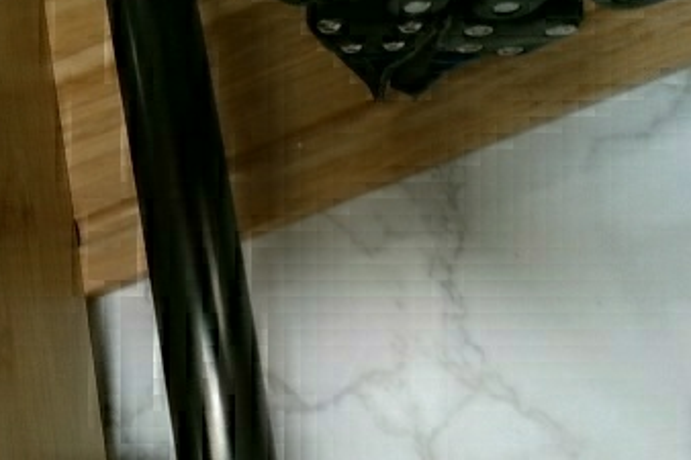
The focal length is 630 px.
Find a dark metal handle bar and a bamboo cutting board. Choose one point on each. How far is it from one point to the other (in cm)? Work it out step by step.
Dark metal handle bar: at (221, 430), depth ≈ 13.5 cm
Bamboo cutting board: at (321, 144), depth ≈ 21.1 cm
Gap in the image plane ≈ 7.4 cm
Depth gap = 21.1 - 13.5 = 7.6 cm
Total distance = √(gap in the image plane² + depth gap²) = √(7.4² + 7.6²) = 10.6 cm
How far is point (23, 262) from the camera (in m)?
0.17
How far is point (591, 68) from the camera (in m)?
0.21
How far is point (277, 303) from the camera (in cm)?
21.4
